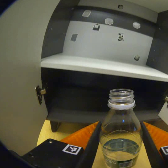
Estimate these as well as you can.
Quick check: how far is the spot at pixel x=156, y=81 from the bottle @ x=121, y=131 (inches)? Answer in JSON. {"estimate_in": 14.1}
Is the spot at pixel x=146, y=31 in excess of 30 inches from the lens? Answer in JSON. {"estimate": false}
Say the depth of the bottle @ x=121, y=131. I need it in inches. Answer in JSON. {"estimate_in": 4.0}
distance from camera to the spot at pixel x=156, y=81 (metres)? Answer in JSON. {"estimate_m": 0.334}
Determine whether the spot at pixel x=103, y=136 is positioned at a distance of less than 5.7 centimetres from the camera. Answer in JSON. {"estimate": false}
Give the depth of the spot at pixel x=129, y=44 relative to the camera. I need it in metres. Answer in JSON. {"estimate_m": 0.425}
